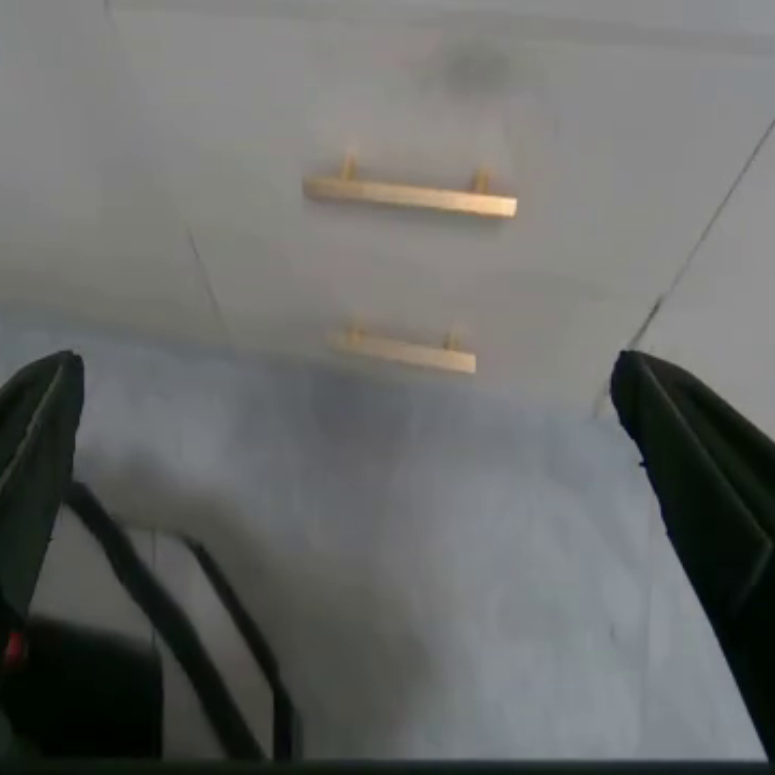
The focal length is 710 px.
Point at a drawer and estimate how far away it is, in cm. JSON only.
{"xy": [612, 121], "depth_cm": 41.3}
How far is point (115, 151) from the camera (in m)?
0.542
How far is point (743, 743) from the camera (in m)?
0.683
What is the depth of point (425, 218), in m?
0.521
